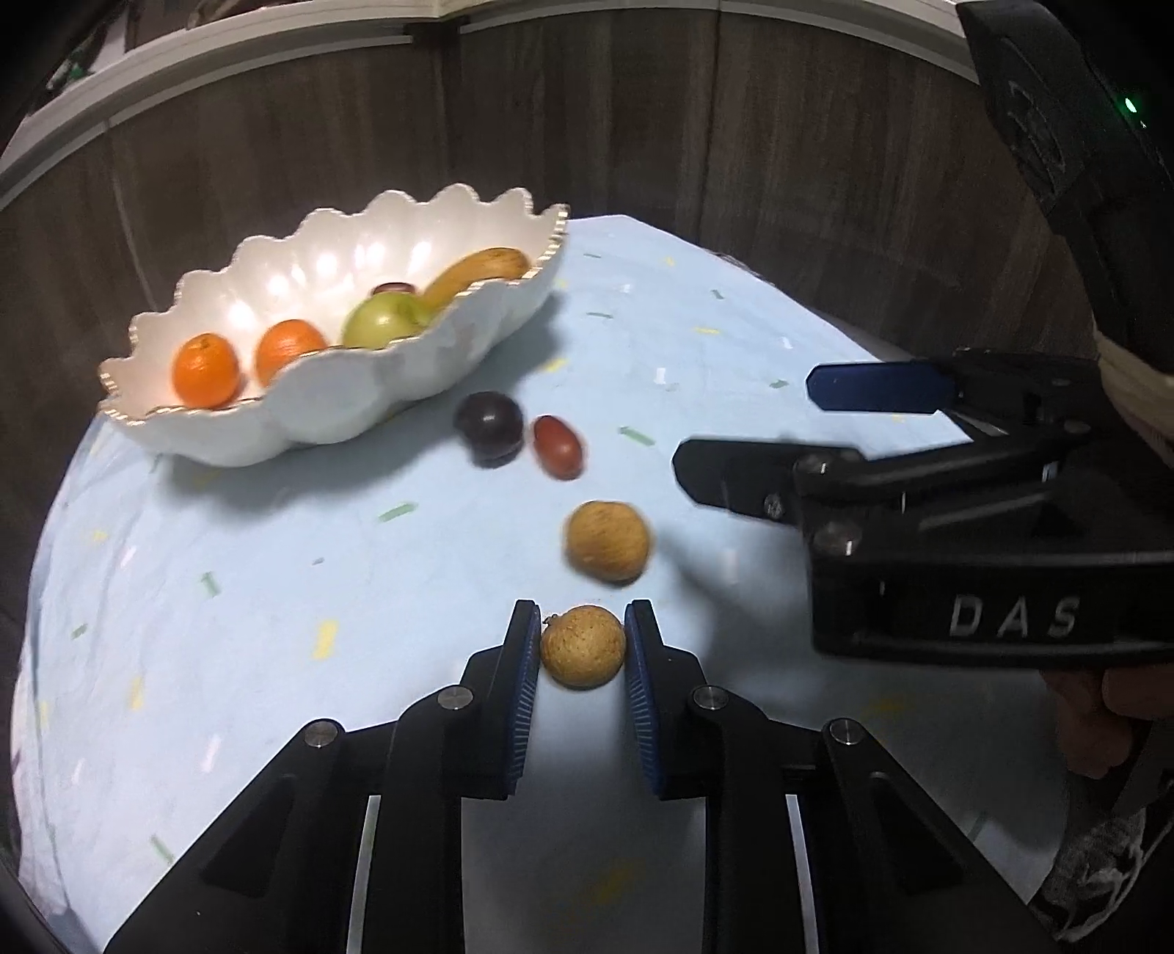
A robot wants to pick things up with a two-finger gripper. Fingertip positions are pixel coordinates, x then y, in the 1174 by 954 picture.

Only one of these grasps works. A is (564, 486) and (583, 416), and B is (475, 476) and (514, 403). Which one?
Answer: B

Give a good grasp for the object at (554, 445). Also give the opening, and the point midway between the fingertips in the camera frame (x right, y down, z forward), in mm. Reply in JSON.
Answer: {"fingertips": [[449, 498], [520, 386]], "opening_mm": 70, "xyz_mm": [-38, -26, 179]}

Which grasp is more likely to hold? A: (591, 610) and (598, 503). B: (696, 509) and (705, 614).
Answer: A

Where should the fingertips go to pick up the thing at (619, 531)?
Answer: [[492, 551], [713, 545]]

